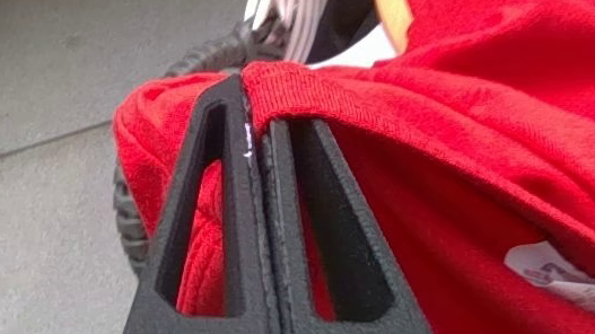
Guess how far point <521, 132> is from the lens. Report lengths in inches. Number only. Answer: 6.7
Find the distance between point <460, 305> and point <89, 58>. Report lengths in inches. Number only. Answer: 22.4
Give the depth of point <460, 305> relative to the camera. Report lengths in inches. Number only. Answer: 6.5
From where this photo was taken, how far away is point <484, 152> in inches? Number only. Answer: 6.2
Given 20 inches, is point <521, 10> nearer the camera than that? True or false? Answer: true
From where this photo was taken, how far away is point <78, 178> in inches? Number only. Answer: 26.7
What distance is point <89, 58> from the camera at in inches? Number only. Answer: 26.3
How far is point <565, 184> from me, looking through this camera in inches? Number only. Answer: 6.6
